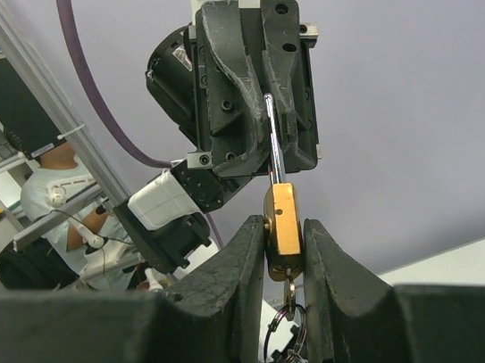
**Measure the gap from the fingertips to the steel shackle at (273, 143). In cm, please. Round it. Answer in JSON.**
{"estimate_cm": 3}

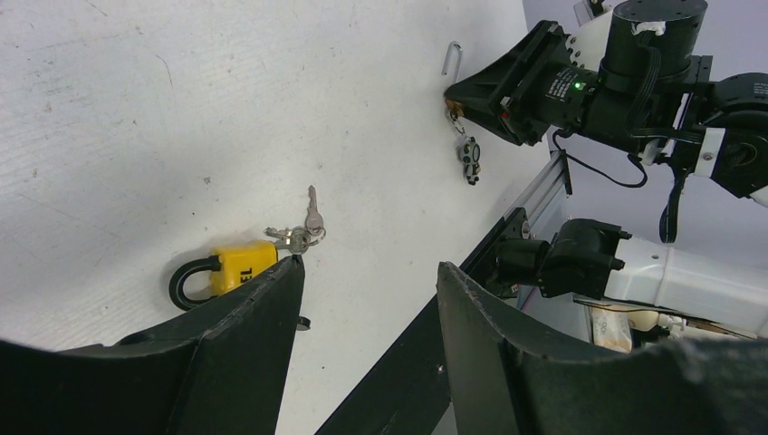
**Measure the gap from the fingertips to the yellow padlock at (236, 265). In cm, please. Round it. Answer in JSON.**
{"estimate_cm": 13}

